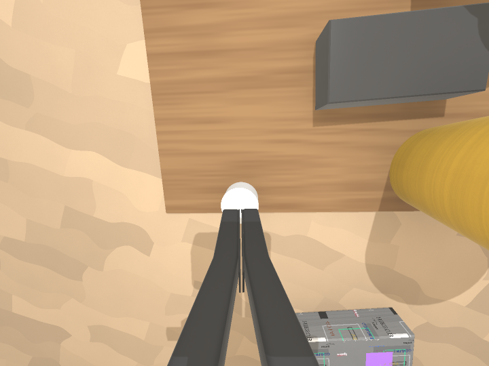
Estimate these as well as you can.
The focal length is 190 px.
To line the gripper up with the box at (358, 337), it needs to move 0.075m right.
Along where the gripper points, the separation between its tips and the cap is 0.021m.
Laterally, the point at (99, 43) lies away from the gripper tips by 0.081m left.
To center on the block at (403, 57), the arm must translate right.
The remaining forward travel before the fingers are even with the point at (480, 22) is 0.043m.
